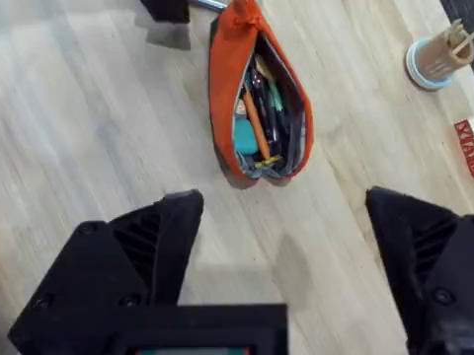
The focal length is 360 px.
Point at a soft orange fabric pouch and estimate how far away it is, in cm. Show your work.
Location: (258, 99)
Edges: (208, 97), (302, 87)
Span in the image = √((302 − 208)² + (97 − 87)²) = 95 px
Real span ≈ 10.9 cm
Depth = focal length × real span / span in the image = 360 × 10.9 / 95 = 41.3 cm
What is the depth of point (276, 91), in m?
0.458
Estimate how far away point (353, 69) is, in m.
0.532
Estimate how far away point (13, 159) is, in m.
0.389
